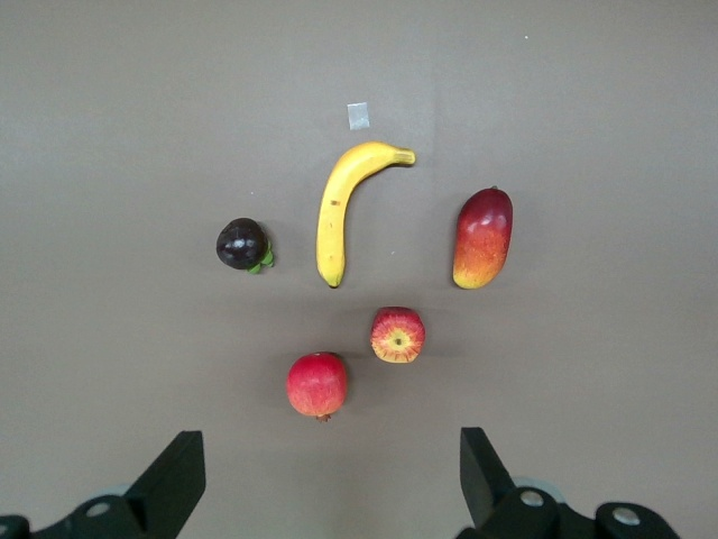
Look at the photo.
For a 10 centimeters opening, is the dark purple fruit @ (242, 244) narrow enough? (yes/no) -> Yes
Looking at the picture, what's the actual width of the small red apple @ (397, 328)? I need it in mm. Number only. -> 63
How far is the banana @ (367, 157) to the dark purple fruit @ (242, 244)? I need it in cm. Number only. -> 17.6
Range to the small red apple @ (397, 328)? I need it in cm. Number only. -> 51.3
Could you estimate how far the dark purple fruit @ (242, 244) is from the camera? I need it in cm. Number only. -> 50.4
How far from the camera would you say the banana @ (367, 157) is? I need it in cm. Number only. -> 50.5
